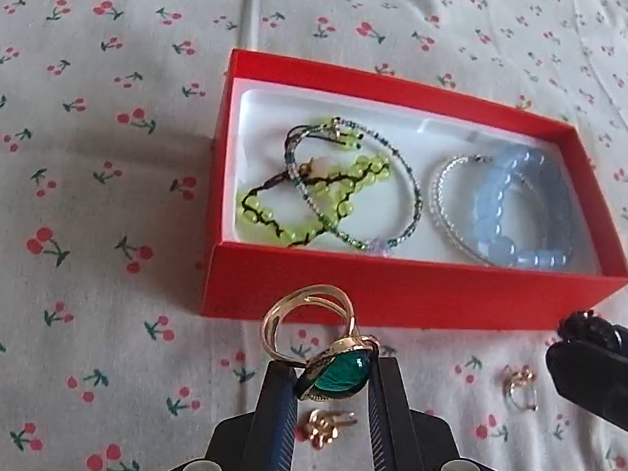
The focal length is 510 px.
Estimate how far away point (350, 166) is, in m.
0.203
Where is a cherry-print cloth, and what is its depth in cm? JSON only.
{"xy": [18, 7], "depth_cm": 23.0}
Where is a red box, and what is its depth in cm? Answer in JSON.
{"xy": [247, 277], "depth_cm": 16.6}
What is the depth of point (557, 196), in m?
0.234
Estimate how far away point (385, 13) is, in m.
0.308
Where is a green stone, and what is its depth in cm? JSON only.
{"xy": [347, 374], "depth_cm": 11.9}
